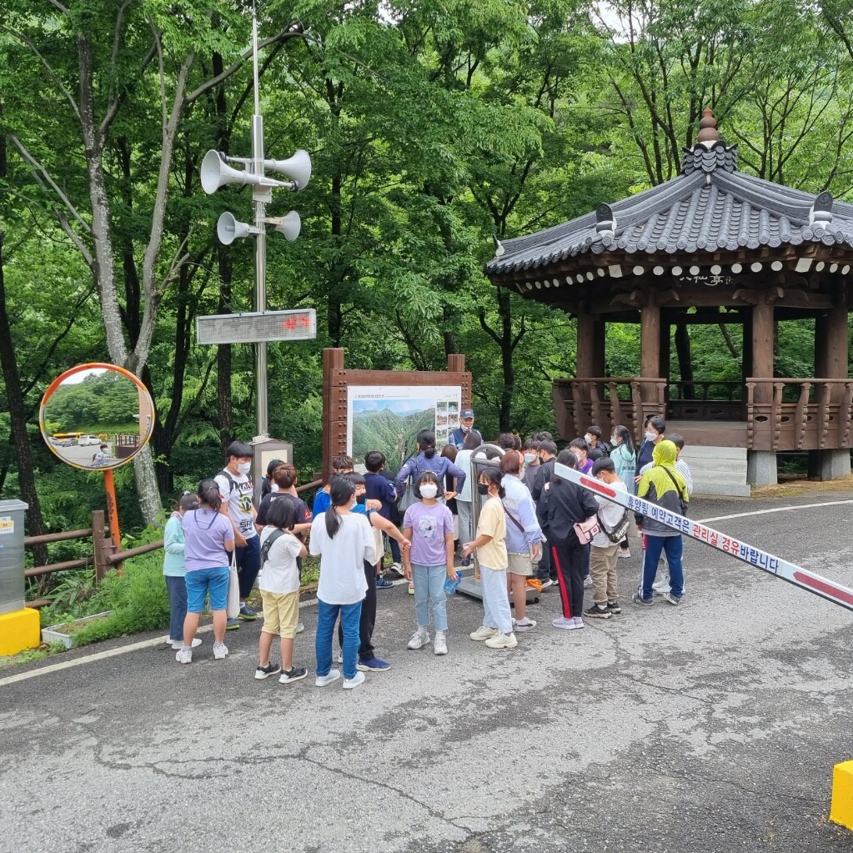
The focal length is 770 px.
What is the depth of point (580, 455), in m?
7.977
